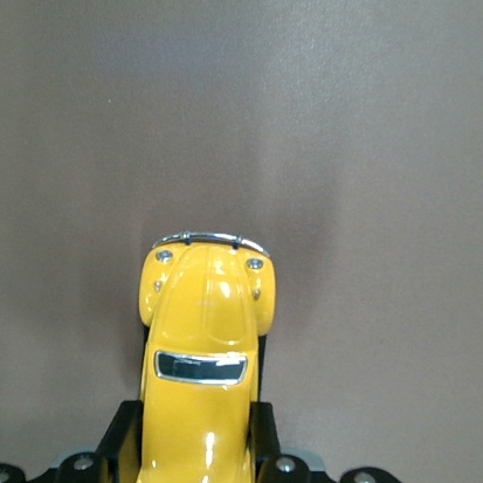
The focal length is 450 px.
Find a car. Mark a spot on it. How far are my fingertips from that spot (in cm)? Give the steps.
Where the fingertips would meet: pixel (198, 428), depth: about 16.4 cm
Car: pixel (201, 368), depth: about 14.0 cm
Forward = object depth - fingertip depth = 14.0 - 16.4 = -2.4 cm
Right of the fingertips: about 0.2 cm
Down from the fingertips: about -2.7 cm
Straight-line distance = sqrt(forward^2 + right^2 + down^2) = sqrt((-2.4)^2 + 0.2^2 + (-2.7)^2) = 3.6 cm
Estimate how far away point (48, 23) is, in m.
0.158
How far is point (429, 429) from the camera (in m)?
0.180
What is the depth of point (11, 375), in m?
0.174
